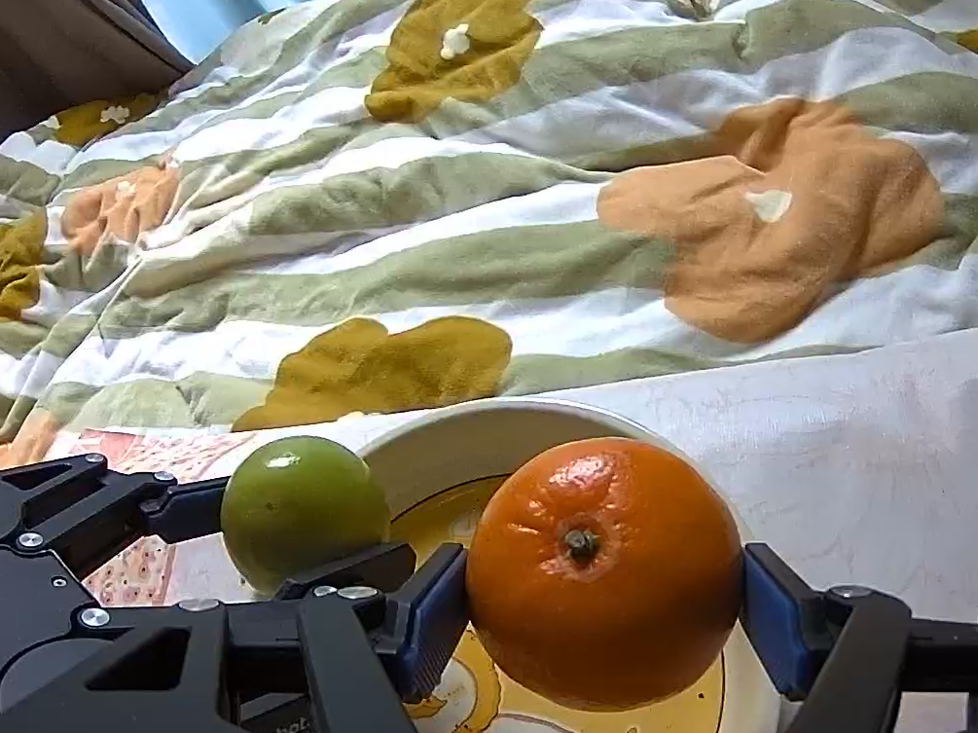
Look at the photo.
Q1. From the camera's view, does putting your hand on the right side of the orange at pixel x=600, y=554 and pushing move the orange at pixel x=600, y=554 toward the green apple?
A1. yes

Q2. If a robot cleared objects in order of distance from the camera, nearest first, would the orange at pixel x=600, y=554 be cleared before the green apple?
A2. yes

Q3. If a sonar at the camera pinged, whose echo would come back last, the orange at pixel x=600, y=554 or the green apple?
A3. the green apple

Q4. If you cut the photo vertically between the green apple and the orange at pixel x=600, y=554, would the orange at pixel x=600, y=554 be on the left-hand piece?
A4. no

